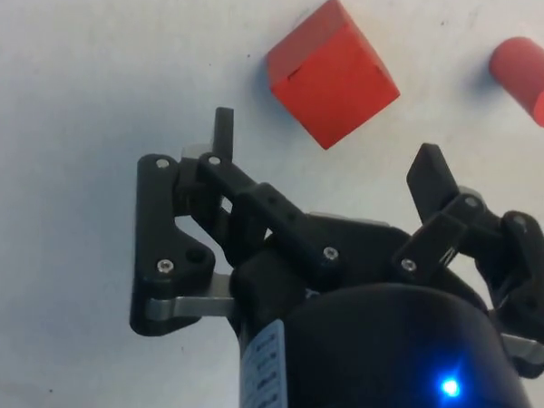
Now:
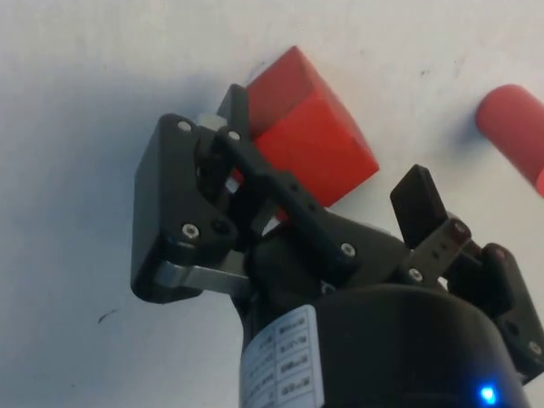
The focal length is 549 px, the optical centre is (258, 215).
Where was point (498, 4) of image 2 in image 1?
out of view
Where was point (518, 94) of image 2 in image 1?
[526, 46]
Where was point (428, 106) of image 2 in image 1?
[447, 53]
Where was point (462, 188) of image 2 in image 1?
[479, 131]
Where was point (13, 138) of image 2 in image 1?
[106, 69]
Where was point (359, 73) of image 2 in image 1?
[387, 22]
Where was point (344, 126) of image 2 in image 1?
[369, 56]
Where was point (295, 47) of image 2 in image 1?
out of view
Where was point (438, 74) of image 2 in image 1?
[456, 25]
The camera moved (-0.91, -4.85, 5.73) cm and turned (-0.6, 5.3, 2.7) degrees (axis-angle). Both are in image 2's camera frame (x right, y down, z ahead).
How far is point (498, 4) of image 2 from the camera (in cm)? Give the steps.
In image 1: out of view, so can't triangulate
Depth by eye ≈ 25.1 cm
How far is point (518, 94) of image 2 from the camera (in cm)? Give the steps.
In image 1: (526, 46)
Lens distortion: small
With the camera's turn undone = (526, 46) rotated by (0.6, -5.3, -2.7) degrees = (458, 36)
Disparity in x = 458 - 518 = -60 px
Pixels from centre = 458 - 258 = 200 px
Depth = (focal length · move right - pixels from centre · move ahead) / disparity = (549 · (-0.91) - 200 · 5.73) / (-60) = (-499.59 - 1146) / (-60) = -1645.59 / (-60) = 27.4 cm
